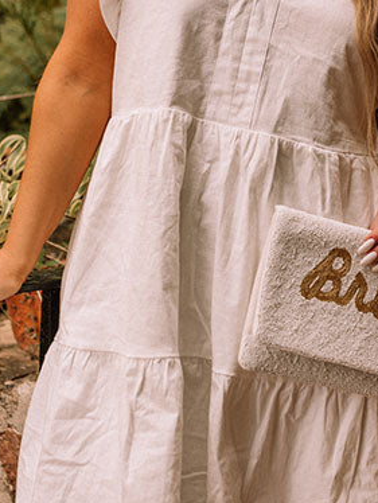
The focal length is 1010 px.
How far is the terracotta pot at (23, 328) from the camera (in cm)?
189.8
